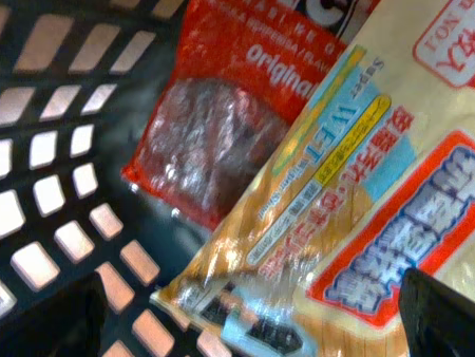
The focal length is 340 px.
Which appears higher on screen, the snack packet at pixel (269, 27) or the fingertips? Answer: the snack packet at pixel (269, 27)
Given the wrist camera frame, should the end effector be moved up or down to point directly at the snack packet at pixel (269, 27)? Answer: up
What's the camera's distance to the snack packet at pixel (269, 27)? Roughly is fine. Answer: about 12 cm
